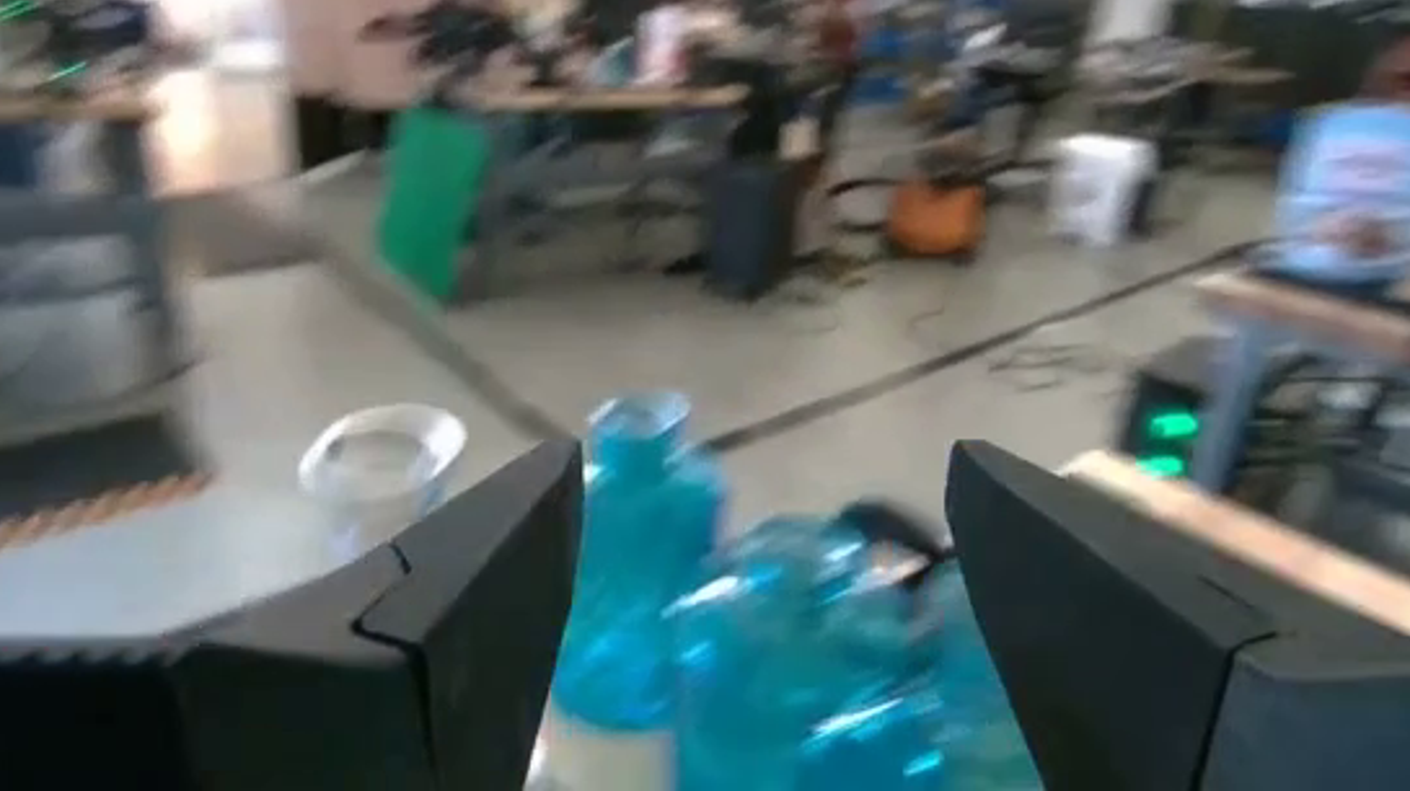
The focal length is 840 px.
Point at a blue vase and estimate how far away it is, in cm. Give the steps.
Position in the image: (653, 484)
Edges: (617, 727), (666, 395)
Apparent size = sqrt((666 - 617)^2 + (727 - 395)^2) = 336 px
Actual size ≈ 11.3 cm
Distance = focal length * actual size / apparent size = 840 * 11.3 / 336 = 28.2 cm
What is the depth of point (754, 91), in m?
4.134
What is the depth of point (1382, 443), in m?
2.228
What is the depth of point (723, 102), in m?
3.938
